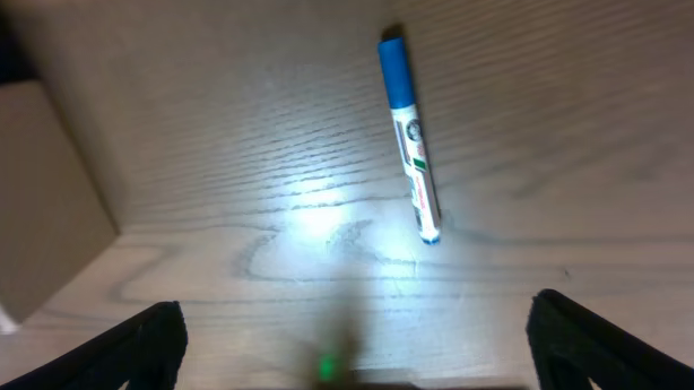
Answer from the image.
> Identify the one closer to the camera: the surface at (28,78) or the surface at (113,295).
The surface at (28,78)
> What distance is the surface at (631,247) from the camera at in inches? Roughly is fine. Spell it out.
Ten inches
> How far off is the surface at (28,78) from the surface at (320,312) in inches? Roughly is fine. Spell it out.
Eleven inches
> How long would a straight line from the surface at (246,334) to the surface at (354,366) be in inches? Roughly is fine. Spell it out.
Four inches
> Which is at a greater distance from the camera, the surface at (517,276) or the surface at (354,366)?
The surface at (354,366)
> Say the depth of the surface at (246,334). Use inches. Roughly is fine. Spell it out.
Fourteen inches
